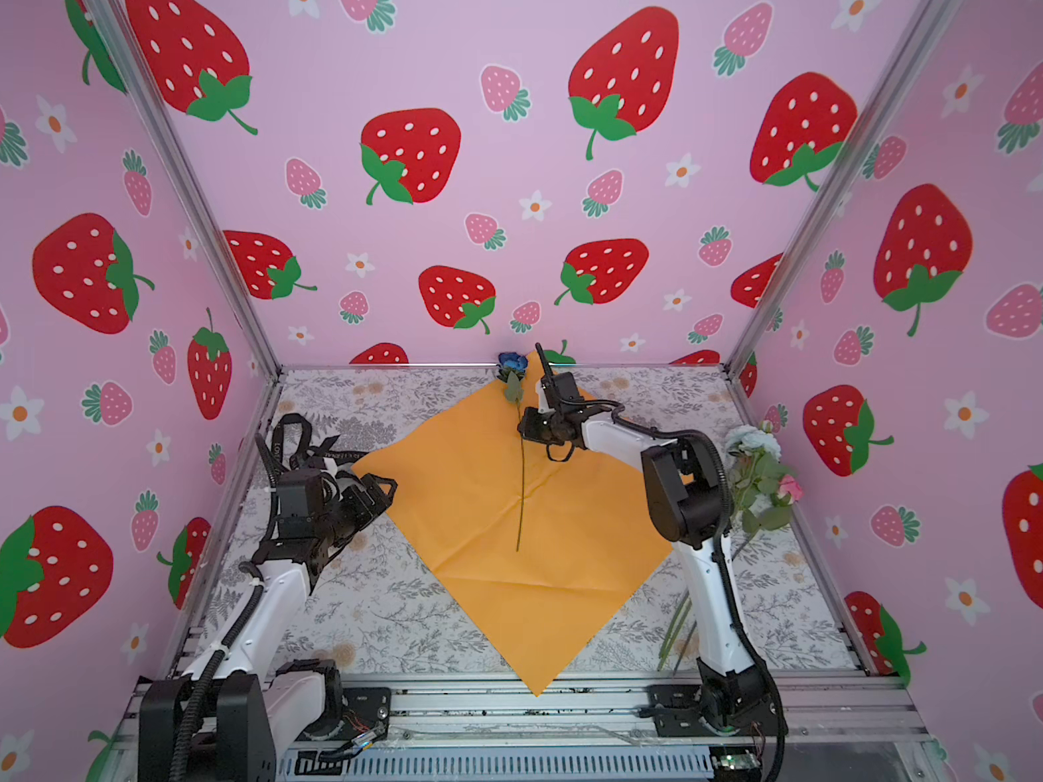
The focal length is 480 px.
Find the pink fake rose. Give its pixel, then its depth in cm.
(789, 491), 96.1 cm
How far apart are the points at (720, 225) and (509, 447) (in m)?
0.641
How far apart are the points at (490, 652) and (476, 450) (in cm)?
41.3
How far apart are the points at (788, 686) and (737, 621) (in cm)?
27.3
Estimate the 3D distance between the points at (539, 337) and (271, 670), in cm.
92.8
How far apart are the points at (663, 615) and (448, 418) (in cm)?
60.3
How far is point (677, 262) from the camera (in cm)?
106.6
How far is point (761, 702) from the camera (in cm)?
69.3
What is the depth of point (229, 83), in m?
0.801
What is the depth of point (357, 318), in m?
1.170
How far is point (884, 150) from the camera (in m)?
0.823
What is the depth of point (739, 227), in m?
1.004
